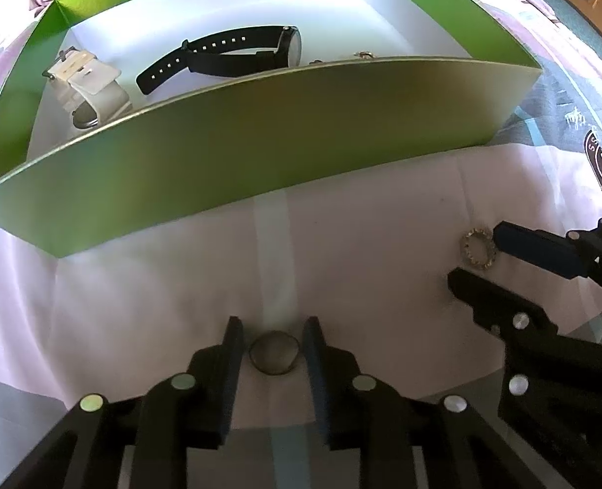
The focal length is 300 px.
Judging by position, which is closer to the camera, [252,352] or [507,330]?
[507,330]

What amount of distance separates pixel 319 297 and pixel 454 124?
110mm

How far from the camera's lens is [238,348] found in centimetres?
10.0

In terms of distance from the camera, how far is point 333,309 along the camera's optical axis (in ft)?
0.42

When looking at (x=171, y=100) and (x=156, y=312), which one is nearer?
(x=171, y=100)

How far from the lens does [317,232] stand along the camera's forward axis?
13.8 cm

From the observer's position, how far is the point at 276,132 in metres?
0.10

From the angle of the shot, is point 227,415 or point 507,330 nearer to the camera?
point 227,415

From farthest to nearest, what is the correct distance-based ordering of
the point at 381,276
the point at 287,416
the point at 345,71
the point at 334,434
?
the point at 381,276, the point at 287,416, the point at 345,71, the point at 334,434

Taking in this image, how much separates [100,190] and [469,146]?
196 millimetres

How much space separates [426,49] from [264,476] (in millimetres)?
283

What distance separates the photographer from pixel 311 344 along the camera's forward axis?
103 millimetres

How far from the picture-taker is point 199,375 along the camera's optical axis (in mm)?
77

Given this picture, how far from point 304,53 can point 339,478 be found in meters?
0.25

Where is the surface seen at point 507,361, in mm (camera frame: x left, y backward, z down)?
(-74, -84, 40)

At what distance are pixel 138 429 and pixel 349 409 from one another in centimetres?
5.2

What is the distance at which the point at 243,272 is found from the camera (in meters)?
0.13

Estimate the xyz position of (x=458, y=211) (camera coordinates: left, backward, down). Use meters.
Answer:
(-0.085, -0.147, -0.018)

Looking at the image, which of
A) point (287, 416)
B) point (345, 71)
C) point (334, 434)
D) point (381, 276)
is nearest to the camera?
point (334, 434)

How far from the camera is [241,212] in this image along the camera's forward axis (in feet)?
0.45

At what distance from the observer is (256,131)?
0.10m

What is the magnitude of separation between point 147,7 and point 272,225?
8.60 inches

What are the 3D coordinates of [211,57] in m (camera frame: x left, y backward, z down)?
(0.051, -0.153, -0.114)
